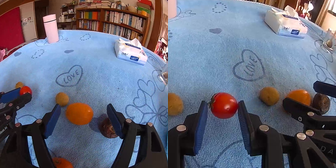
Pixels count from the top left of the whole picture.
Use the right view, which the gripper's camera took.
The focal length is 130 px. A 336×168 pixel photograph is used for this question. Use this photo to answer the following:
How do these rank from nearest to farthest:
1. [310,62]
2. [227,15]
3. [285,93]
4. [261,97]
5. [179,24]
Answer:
[261,97]
[285,93]
[179,24]
[310,62]
[227,15]

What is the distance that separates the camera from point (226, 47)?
0.233 m

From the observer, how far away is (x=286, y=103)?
15.4 cm

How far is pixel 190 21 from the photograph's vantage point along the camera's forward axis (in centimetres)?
27.1

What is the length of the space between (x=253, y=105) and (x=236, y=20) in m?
0.274

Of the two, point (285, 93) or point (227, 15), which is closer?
point (285, 93)

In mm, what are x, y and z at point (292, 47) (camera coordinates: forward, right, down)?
(307, 108, -90)

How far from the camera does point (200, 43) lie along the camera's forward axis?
0.217 meters

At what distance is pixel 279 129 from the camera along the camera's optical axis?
15.9cm

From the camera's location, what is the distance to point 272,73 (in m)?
0.226

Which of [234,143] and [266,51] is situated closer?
[234,143]

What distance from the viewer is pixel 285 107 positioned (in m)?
0.155

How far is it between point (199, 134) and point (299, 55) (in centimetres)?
28.6

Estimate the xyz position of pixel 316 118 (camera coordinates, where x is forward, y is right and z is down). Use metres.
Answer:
(0.107, 0.064, 0.034)

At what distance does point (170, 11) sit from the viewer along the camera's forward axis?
0.850 feet

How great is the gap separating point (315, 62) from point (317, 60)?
0.018 metres

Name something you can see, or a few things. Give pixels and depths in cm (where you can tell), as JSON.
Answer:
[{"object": "tissue box", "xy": [287, 25], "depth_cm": 32.4}, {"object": "spoon", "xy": [330, 41]}, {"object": "red tomato", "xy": [223, 105], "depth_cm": 10.9}]

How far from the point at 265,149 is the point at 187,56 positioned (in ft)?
0.616
